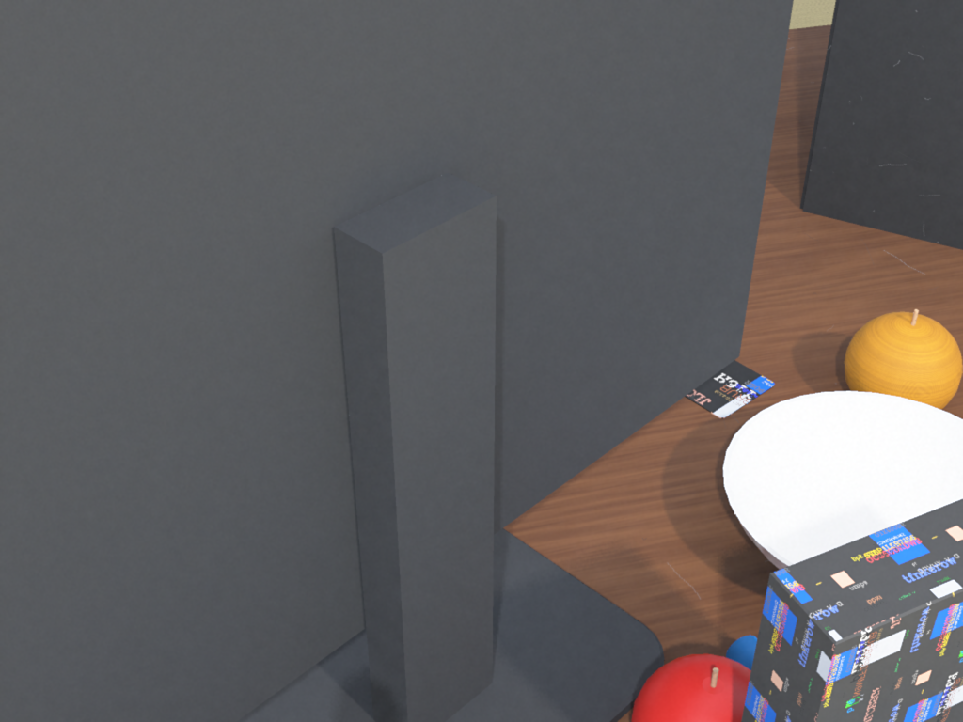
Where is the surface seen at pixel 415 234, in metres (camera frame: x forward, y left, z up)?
(0.435, 0.023, 0.043)

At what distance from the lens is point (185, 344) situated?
0.414 meters

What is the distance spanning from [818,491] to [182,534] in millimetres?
414

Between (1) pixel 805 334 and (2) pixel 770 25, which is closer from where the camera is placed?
(2) pixel 770 25

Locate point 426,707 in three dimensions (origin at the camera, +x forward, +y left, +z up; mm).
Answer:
(581, 25, -159)

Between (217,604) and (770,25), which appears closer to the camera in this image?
(217,604)

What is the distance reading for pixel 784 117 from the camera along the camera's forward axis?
1.137m

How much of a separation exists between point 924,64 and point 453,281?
57.2 centimetres

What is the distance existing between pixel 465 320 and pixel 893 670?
0.200 metres

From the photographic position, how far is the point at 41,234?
1.172 feet

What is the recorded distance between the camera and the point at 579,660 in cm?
62.9

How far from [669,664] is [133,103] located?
35.2 cm

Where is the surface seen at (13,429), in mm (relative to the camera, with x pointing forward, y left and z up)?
(379, 140, -20)

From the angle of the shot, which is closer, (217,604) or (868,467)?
(217,604)

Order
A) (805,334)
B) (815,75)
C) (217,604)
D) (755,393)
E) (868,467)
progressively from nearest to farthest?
(217,604)
(868,467)
(755,393)
(805,334)
(815,75)

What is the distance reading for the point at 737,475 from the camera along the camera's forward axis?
702 mm

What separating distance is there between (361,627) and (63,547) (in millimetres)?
179

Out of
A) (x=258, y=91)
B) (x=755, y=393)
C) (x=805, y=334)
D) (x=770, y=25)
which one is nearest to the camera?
(x=258, y=91)

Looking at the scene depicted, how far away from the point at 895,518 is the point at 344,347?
1.280ft

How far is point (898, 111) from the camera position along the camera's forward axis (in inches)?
36.32

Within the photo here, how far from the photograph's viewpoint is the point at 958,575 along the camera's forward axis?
0.448 metres

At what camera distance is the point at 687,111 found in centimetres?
57.5

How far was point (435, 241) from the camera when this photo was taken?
0.442 meters
